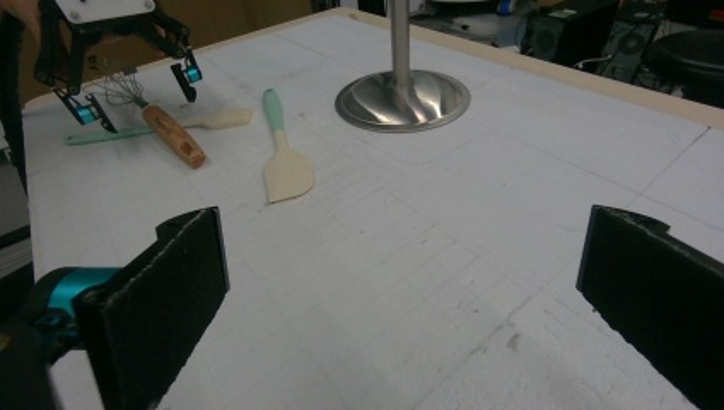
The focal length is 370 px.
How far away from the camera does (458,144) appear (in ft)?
1.100

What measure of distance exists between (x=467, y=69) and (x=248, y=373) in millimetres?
410

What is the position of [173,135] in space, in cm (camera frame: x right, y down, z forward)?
(-18.0, -6.5, 35.3)

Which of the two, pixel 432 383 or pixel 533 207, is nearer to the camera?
pixel 432 383

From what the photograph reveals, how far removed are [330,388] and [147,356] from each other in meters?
0.141

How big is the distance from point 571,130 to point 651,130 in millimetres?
66

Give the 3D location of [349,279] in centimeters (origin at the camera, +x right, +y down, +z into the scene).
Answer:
(-0.8, 4.7, 23.4)

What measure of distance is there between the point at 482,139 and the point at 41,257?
0.367 meters

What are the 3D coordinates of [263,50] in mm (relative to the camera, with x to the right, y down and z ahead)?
(-151, -237, 569)

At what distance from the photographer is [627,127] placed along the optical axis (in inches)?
13.03

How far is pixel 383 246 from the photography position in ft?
0.826

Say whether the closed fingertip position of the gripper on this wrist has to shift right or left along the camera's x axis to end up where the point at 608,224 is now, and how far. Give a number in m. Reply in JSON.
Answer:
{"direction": "right", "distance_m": 0.045}

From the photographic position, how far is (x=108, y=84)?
52.2 cm

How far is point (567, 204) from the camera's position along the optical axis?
266 millimetres

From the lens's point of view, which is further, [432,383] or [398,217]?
[398,217]

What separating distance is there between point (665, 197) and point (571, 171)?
6.2 centimetres

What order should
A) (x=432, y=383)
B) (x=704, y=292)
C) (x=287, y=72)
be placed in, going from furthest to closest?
1. (x=287, y=72)
2. (x=432, y=383)
3. (x=704, y=292)

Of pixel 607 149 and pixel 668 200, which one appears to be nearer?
pixel 668 200

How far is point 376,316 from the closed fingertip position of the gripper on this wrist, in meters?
0.116

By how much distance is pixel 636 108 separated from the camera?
354 millimetres

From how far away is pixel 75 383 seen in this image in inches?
7.80

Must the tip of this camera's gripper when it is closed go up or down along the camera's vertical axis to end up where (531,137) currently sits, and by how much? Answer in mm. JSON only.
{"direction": "up", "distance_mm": 66}

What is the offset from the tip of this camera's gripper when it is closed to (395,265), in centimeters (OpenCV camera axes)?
(1.2, 3.3, 12.6)

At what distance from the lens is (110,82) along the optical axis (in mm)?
530

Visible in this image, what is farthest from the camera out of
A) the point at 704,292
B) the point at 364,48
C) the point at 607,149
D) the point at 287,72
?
the point at 364,48

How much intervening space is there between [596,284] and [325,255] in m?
0.184

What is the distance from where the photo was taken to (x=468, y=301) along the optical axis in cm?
21.5
